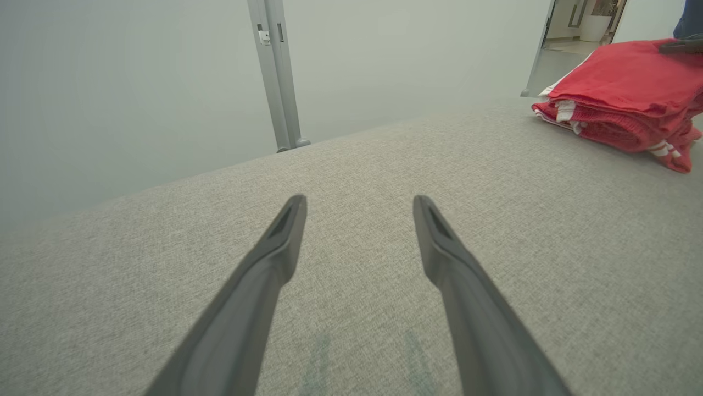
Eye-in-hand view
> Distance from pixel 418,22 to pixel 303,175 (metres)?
0.631 metres
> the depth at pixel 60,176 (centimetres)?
46.3 centimetres
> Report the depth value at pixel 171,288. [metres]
0.172 metres
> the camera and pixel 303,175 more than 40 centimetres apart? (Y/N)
N
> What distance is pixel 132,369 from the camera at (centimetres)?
13.2 centimetres
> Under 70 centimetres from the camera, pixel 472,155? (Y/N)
Y
